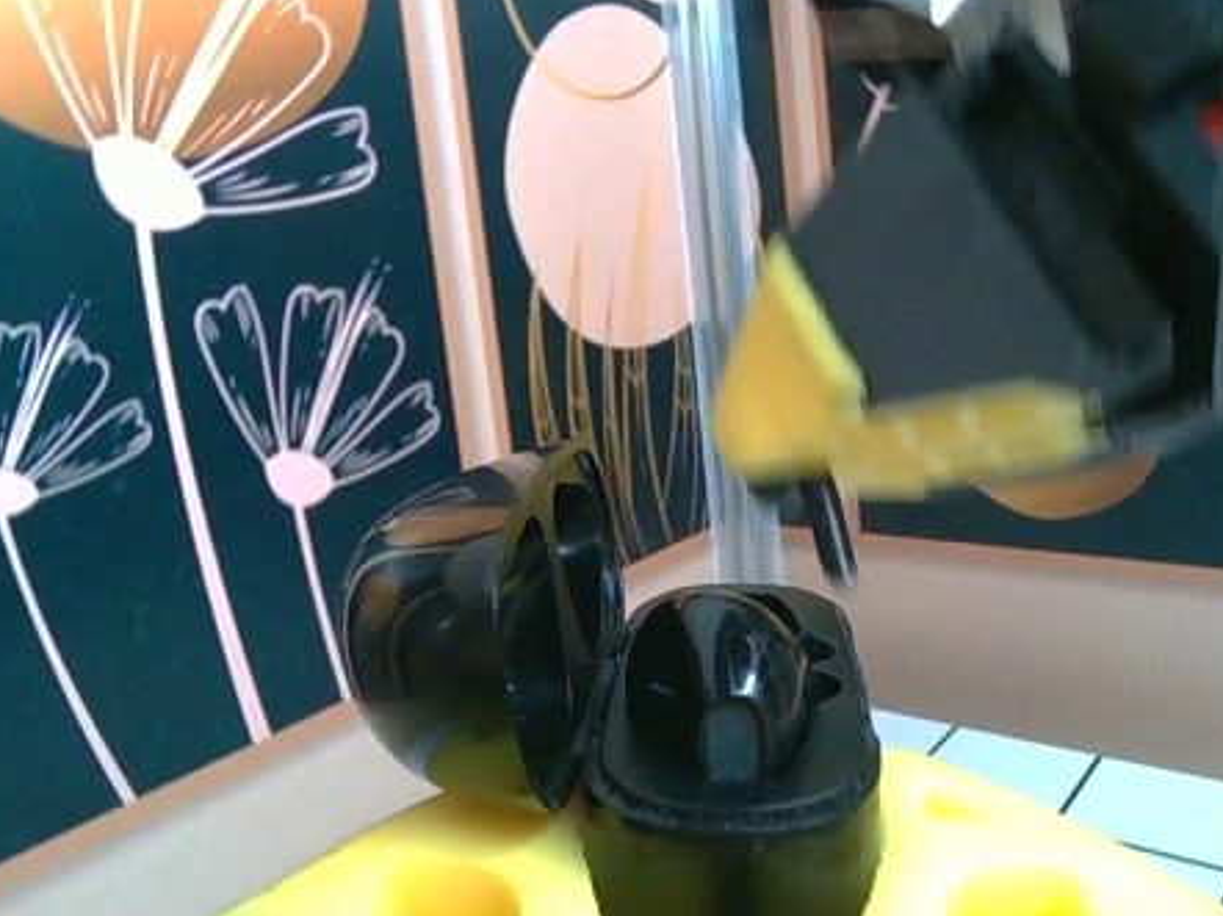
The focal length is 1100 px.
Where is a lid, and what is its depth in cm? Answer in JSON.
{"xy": [482, 629], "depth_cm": 7.0}
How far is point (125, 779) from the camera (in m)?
0.533
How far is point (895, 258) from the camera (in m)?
0.179
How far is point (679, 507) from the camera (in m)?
0.884
